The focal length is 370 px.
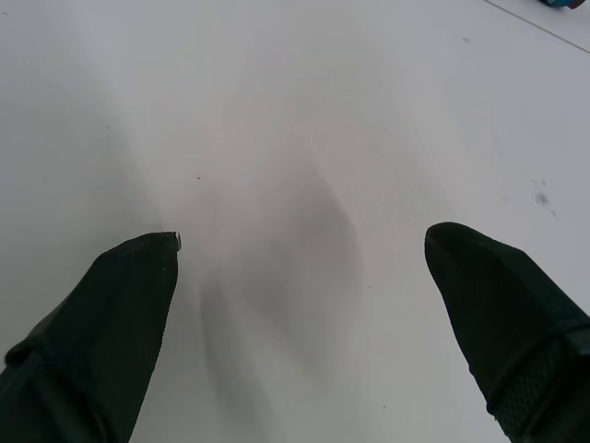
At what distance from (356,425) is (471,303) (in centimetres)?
5.3

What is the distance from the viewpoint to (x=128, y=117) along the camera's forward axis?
0.127 metres

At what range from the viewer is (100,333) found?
5.9 cm

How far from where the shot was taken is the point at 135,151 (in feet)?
0.399

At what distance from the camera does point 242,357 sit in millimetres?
104

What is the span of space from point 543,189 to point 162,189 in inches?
7.04

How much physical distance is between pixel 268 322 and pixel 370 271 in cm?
4.0

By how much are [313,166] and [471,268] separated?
0.258 ft

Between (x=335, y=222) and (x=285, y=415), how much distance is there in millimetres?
65

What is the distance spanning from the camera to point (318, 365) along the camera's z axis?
0.109m

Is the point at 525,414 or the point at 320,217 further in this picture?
the point at 320,217

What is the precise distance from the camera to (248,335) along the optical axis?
0.108 m

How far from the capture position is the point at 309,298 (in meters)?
0.118

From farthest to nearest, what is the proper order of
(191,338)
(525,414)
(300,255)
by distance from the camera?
1. (300,255)
2. (191,338)
3. (525,414)

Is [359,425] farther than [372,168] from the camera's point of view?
No

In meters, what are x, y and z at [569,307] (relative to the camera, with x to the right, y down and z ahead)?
(0.047, 0.015, 0.060)

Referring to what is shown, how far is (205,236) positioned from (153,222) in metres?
0.016

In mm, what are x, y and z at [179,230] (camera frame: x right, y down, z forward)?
(-35, 3, 115)

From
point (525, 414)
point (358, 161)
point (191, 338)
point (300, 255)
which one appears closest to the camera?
point (525, 414)

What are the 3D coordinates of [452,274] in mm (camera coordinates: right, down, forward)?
(37, 12, 84)

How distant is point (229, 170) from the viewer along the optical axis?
5.11 inches

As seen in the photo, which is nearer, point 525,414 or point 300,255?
point 525,414

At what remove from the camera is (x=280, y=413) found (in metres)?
0.102
